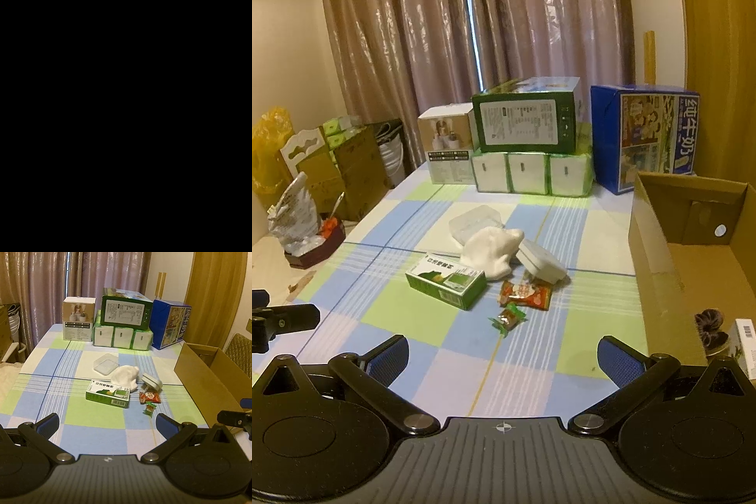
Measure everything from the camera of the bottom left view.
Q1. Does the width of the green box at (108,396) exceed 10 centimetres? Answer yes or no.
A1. no

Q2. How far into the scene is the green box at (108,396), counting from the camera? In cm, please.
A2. 38.7 centimetres

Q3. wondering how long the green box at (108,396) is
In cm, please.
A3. 11.4 centimetres

